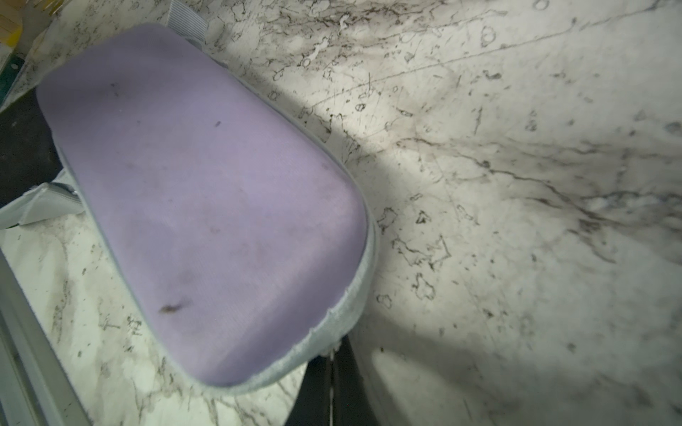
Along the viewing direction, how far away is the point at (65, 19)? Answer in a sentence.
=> The point at (65, 19) lies at roughly 0.318 meters from the camera.
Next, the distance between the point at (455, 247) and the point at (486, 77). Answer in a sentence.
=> The 3D distance between the point at (455, 247) and the point at (486, 77) comes to 0.072 meters.
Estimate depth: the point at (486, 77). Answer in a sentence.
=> The z-distance from the camera to the point at (486, 77) is 0.106 meters.
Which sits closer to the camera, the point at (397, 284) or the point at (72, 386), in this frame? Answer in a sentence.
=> In the comparison between the point at (397, 284) and the point at (72, 386), the closer to the camera is the point at (397, 284).
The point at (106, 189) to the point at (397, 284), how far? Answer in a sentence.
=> Taking depth into account, the point at (106, 189) and the point at (397, 284) are 0.116 meters apart.
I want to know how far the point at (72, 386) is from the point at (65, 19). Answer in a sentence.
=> Measured point to point, the point at (72, 386) and the point at (65, 19) are 0.423 meters apart.
